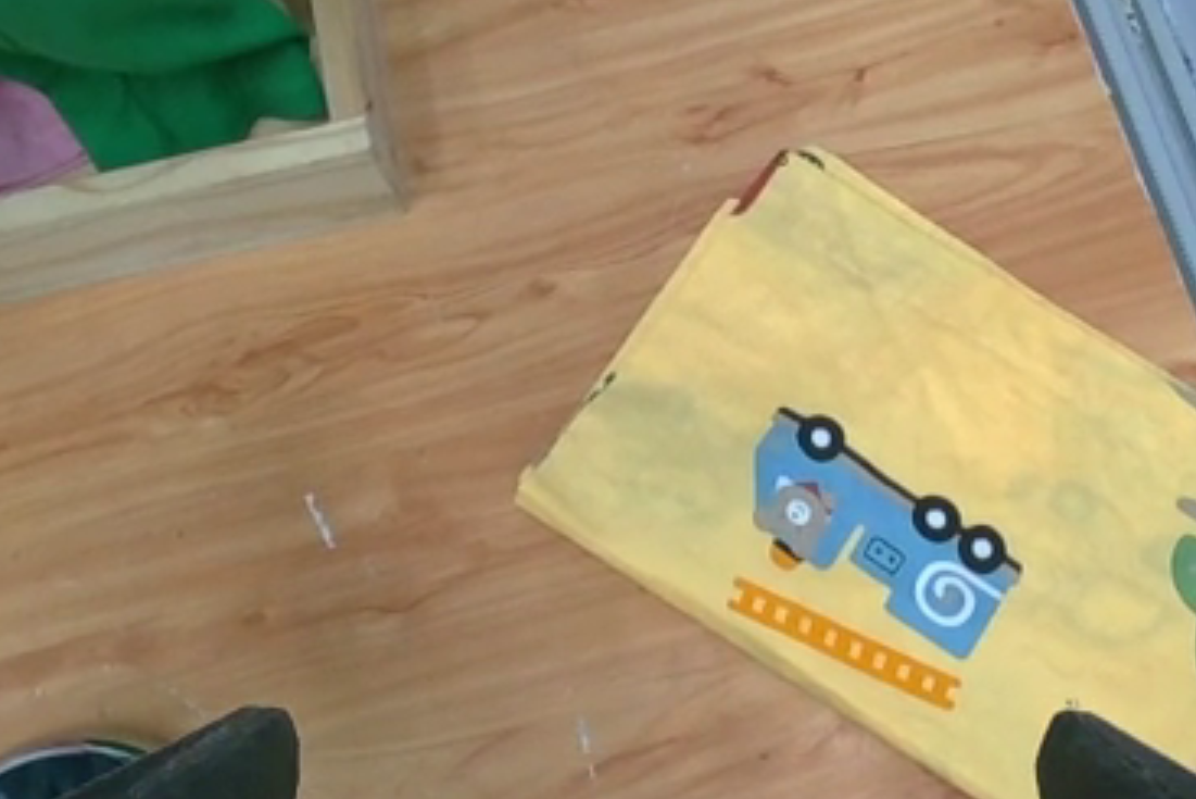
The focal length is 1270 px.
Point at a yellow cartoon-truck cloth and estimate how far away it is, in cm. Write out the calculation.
Pixel: (910, 484)
Endpoints: (821, 694), (1058, 307)
Span in pixels = sqrt((1058 - 821)**2 + (694 - 307)**2) = 454 px
Physical span ~ 19.0 cm
Depth = focal length * physical span / span in pixels = 1270 * 19.0 / 454 = 53.1 cm
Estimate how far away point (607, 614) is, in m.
0.512
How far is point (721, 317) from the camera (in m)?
0.530
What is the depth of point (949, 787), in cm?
49.1
